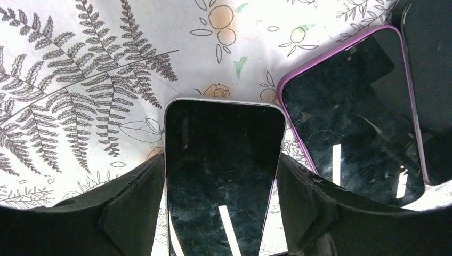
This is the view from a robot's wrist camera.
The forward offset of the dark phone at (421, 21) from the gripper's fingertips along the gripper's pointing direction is 3.9 cm.
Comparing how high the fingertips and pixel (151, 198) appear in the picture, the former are higher.
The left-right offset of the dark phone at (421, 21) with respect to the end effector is 10.4 cm right.
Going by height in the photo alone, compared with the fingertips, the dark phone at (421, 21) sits higher.
